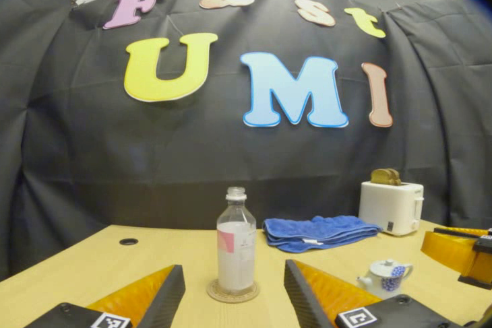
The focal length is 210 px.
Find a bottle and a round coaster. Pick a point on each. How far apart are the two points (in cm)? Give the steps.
Bottle: at (236, 223), depth ≈ 31.3 cm
Round coaster: at (218, 293), depth ≈ 31.8 cm
Gap across the image ≈ 15.6 cm
Depth gap = 31.8 - 31.3 = 0.5 cm
Total distance = √(gap across the image² + depth gap²) = √(15.6² + 0.5²) = 15.6 cm
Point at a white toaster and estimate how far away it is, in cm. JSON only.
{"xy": [391, 203], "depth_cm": 51.4}
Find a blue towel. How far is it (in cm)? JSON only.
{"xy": [323, 233], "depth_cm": 54.3}
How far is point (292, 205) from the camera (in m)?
0.679
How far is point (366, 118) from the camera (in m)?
0.687
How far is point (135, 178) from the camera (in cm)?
66.6
